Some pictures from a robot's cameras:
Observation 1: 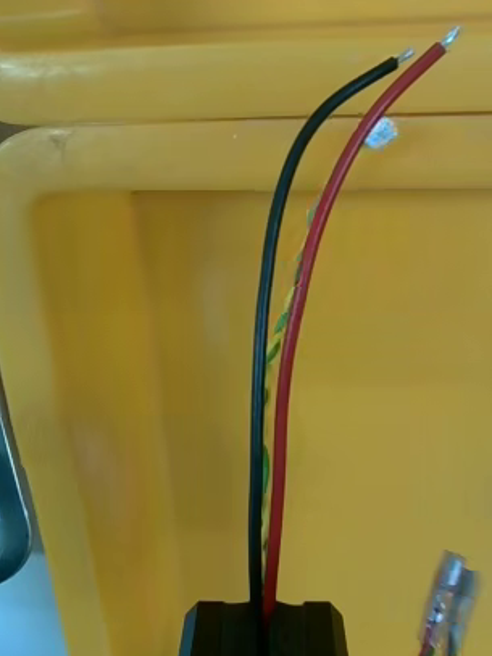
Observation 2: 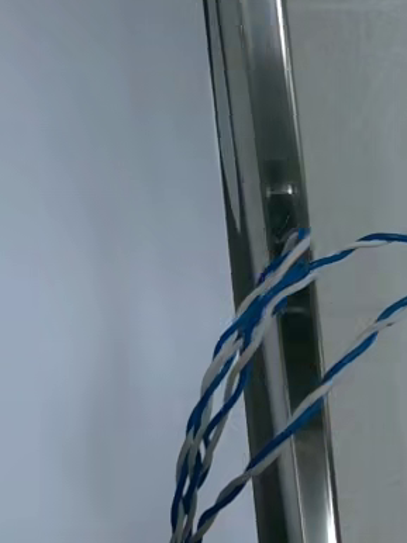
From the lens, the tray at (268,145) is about 6.2 inches away.
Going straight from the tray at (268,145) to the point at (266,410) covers 3.4 inches.
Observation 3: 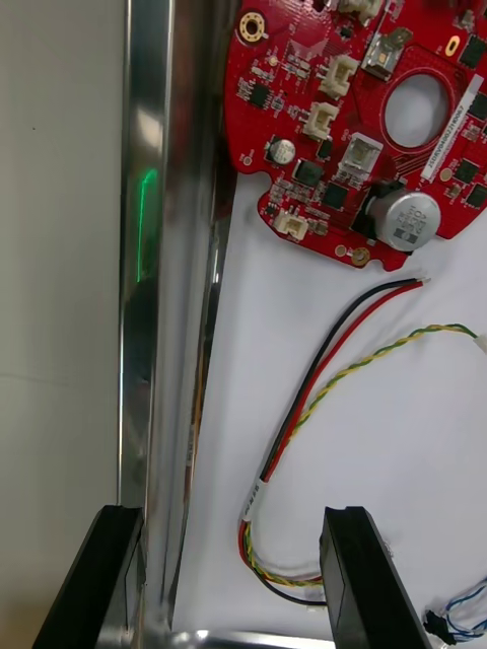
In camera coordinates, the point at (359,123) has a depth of 4.3 inches.
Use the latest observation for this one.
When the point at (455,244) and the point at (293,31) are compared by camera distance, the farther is the point at (455,244).
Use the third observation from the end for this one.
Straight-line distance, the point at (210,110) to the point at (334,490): 6.5 inches.
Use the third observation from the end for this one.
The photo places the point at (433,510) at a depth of 9.7 inches.
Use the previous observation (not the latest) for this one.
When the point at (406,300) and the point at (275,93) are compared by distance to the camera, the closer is the point at (275,93).
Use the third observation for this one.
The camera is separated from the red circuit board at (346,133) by 4.3 inches.
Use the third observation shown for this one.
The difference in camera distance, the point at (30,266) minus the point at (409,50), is 1.5 inches.
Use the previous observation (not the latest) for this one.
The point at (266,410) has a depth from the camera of 7.3 inches.
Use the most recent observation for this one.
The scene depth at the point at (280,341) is 5.7 inches.
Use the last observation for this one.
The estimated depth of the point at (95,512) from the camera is 7.3 inches.
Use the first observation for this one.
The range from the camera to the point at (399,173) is 5.3 inches.
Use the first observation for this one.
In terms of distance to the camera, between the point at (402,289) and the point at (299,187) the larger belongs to the point at (402,289).
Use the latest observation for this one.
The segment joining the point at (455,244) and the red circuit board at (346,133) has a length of 2.1 inches.
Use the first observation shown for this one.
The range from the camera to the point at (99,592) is 7.9 inches.
